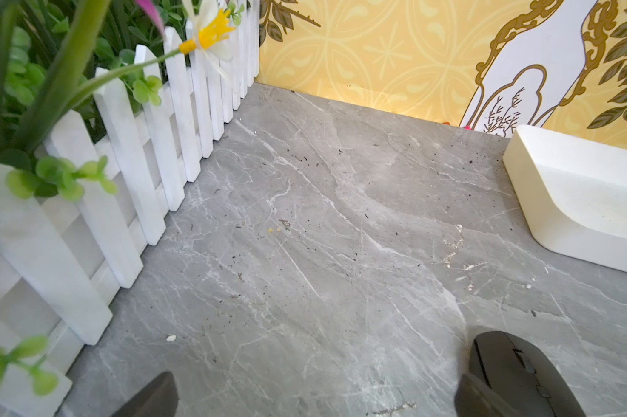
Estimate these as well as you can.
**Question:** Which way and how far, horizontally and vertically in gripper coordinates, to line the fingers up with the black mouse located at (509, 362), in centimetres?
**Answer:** The sideways and vertical offset from the gripper's axis to the black mouse located at (509, 362) is 12.5 centimetres to the right and 6.4 centimetres down.

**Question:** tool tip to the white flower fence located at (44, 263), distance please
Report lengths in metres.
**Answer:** Looks like 0.123 metres.

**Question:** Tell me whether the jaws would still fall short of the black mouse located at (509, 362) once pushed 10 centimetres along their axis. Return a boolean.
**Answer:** false

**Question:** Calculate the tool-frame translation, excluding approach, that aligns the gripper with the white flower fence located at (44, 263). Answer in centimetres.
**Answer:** Move the gripper 11.5 centimetres to the left and 2.1 centimetres up.

